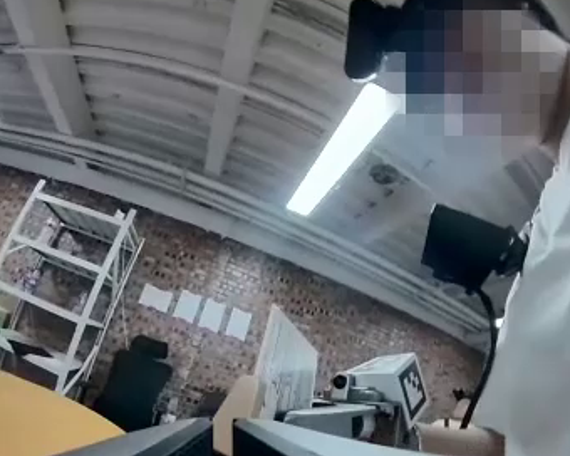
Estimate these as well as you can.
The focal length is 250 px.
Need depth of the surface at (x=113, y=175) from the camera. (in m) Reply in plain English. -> Maybe 2.6m.
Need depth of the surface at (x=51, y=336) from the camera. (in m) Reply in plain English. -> Maybe 1.6m.
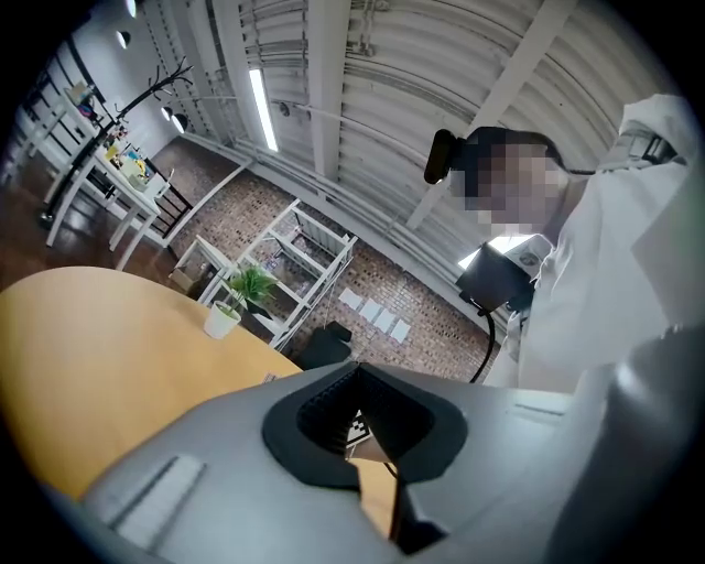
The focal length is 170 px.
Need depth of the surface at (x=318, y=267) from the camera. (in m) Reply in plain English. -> Maybe 1.9m.
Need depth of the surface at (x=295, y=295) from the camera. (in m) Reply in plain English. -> Maybe 1.8m.
